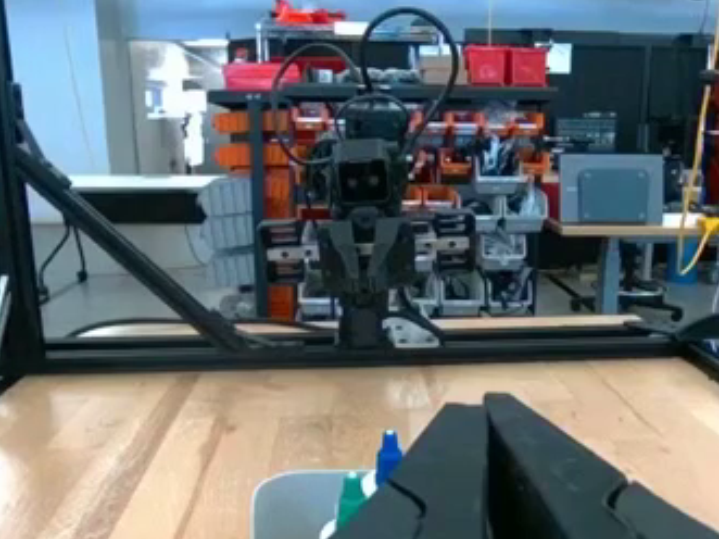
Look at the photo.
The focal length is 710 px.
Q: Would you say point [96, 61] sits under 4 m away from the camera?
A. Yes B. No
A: B
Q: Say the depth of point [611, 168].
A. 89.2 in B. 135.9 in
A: A
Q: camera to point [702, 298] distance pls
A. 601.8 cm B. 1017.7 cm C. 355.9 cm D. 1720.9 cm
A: C
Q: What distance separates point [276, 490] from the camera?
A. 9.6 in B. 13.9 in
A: B
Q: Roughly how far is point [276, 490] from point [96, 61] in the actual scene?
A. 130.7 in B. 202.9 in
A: B
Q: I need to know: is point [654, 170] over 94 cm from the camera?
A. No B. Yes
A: B
